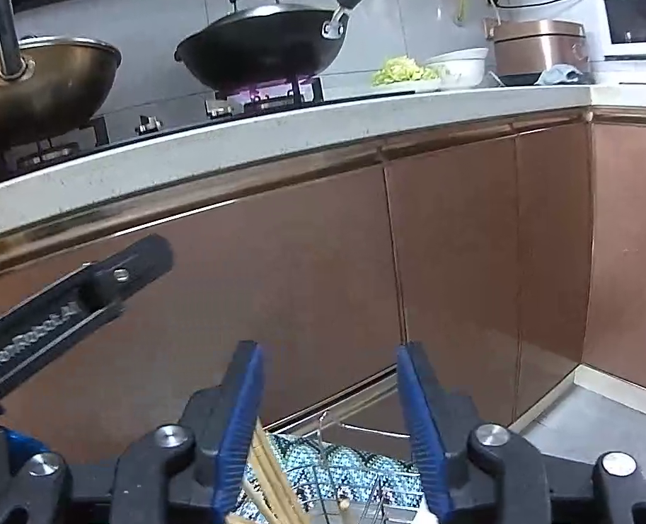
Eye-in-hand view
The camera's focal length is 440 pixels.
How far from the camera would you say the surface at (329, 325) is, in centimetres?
55.4 centimetres

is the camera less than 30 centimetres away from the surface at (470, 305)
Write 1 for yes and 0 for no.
0

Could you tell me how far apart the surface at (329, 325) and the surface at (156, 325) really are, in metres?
0.219 metres

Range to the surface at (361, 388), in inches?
23.9 inches

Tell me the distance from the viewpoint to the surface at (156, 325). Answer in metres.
0.439 metres

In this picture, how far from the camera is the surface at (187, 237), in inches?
17.2 inches

